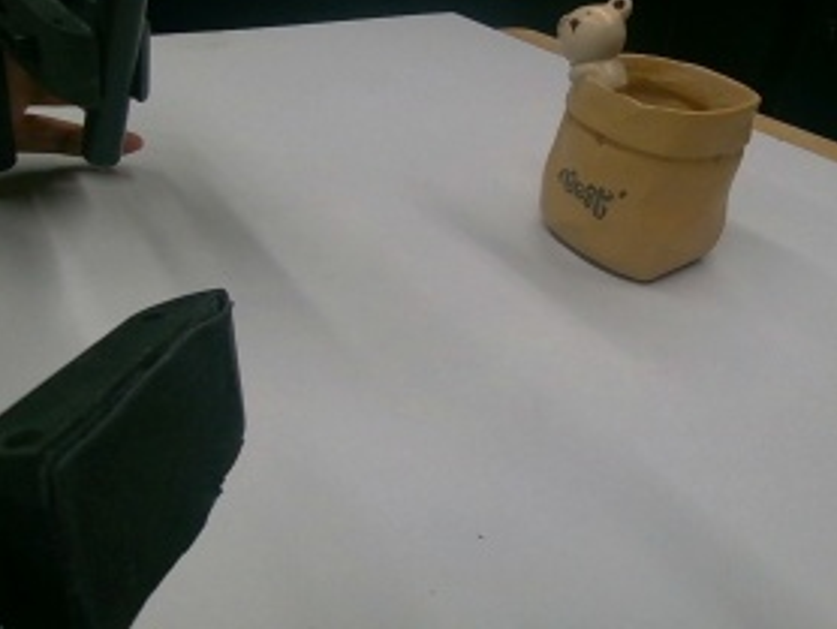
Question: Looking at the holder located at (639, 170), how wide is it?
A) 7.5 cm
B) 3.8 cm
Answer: A) 7.5 cm

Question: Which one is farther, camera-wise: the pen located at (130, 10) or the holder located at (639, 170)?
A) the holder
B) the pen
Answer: A) the holder

